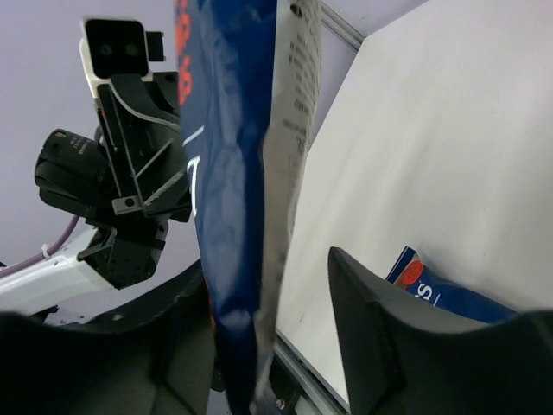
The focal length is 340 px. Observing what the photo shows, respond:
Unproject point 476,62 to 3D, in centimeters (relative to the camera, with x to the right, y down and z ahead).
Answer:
(27.7, -20.9, 47.1)

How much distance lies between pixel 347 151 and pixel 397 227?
255 millimetres

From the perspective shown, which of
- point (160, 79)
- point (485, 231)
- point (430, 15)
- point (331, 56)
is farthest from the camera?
point (331, 56)

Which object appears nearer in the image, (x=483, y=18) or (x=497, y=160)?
(x=497, y=160)

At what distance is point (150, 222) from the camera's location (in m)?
0.34

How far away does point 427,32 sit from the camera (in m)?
0.62

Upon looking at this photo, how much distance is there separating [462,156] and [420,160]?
0.07 metres

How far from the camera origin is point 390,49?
0.72 meters

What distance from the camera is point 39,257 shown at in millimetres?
381

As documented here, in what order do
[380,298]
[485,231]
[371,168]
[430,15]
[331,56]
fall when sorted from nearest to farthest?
[380,298], [485,231], [371,168], [430,15], [331,56]

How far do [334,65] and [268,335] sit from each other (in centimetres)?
90.8

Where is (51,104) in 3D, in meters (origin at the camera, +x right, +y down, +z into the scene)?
(-0.453, -0.212, 0.663)

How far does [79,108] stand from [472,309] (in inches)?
29.66

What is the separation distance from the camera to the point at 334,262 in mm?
124

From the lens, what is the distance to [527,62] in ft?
1.30

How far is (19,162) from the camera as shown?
0.66 m

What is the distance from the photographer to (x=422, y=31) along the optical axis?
2.087 ft

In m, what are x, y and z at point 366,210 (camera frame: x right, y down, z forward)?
(0.136, -0.001, 0.531)

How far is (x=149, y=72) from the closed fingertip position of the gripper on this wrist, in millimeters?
210

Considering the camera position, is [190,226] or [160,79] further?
[190,226]

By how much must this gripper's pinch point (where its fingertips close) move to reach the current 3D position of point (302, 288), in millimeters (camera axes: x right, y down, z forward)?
(41, 113, 433)

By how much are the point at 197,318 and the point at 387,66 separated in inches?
28.46

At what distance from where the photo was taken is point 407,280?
1.202 feet

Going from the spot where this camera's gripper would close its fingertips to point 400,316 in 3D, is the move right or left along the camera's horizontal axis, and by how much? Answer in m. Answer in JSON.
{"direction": "right", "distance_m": 0.028}

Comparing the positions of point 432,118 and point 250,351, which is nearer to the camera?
point 250,351

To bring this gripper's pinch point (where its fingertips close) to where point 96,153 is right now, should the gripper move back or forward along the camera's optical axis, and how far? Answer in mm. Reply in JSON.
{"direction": "forward", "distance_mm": 147}

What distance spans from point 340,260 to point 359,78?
29.64 inches
